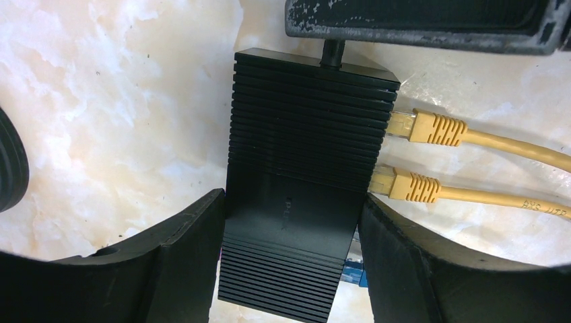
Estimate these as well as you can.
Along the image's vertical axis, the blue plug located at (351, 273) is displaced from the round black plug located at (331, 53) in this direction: down.
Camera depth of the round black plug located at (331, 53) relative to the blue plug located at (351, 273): closer.
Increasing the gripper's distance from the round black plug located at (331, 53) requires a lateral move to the left.
